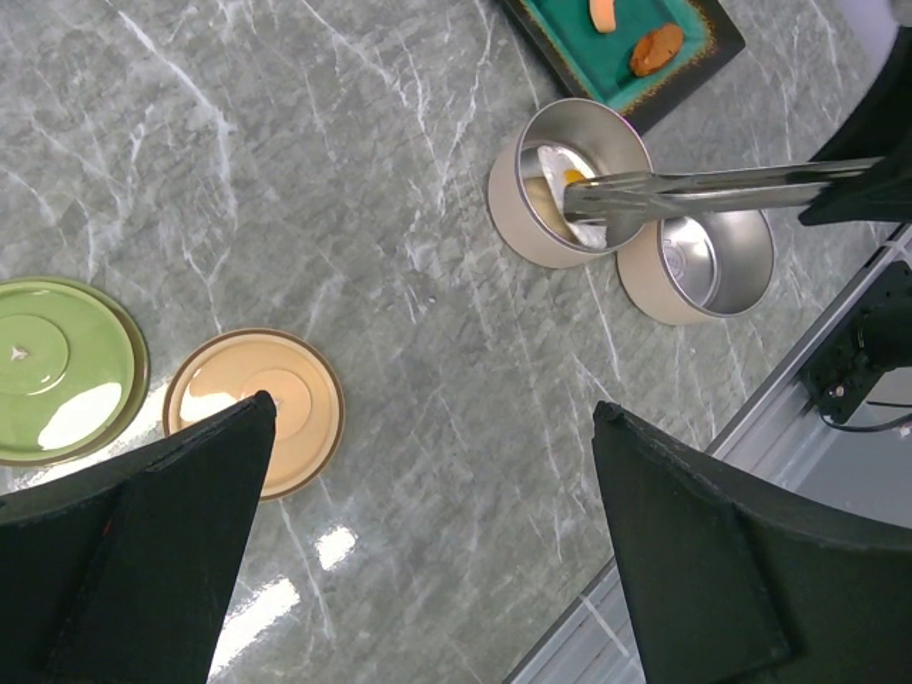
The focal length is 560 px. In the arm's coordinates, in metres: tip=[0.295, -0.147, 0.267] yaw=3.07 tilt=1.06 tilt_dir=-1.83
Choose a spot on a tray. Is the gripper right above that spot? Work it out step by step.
Tray: pixel (590, 60)
Going straight down, the gripper lands at: (331, 420)
Error right in the image ~ 0.204 m
Error up in the image ~ 0.310 m
Image right, in the arm's axes = (cos(yaw), sin(yaw)) = (cos(3.07), sin(3.07)) = (-0.997, 0.072)
Image up, in the arm's axes = (-sin(yaw), cos(yaw)) = (-0.072, -0.997)
Move = error right * image right + error up * image up = 0.204 * (-0.997, 0.072) + 0.310 * (-0.072, -0.997) = (-0.226, -0.294) m
Target = tip + move = (0.295, -0.147) + (-0.226, -0.294) = (0.069, -0.441) m
Length of the move = sqrt((-0.226)**2 + (-0.294)**2) = 0.371 m
Lined up (within 0.02 m)? 0.371 >= 0.02, so no
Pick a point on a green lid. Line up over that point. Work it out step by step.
Green lid: pixel (67, 359)
Going straight down, the gripper lands at: (331, 420)
Error right in the image ~ -0.158 m
Error up in the image ~ 0.033 m
Image right, in the arm's axes = (cos(yaw), sin(yaw)) = (cos(3.07), sin(3.07)) = (-0.997, 0.072)
Image up, in the arm's axes = (-sin(yaw), cos(yaw)) = (-0.072, -0.997)
Move = error right * image right + error up * image up = -0.158 * (-0.997, 0.072) + 0.033 * (-0.072, -0.997) = (0.155, -0.044) m
Target = tip + move = (0.295, -0.147) + (0.155, -0.044) = (0.450, -0.191) m
Length of the move = sqrt(0.155**2 + (-0.044)**2) = 0.161 m
Already lined up (within 0.02 m)? 0.161 >= 0.02, so no
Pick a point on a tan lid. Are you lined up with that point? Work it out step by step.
Tan lid: pixel (238, 364)
Going straight down, the gripper lands at: (331, 420)
Error right in the image ~ -0.062 m
Error up in the image ~ 0.036 m
Image right, in the arm's axes = (cos(yaw), sin(yaw)) = (cos(3.07), sin(3.07)) = (-0.997, 0.072)
Image up, in the arm's axes = (-sin(yaw), cos(yaw)) = (-0.072, -0.997)
Move = error right * image right + error up * image up = -0.062 * (-0.997, 0.072) + 0.036 * (-0.072, -0.997) = (0.059, -0.040) m
Target = tip + move = (0.295, -0.147) + (0.059, -0.040) = (0.354, -0.187) m
Length of the move = sqrt(0.059**2 + (-0.040)**2) = 0.071 m
Lined up (within 0.02 m)? 0.071 >= 0.02, so no
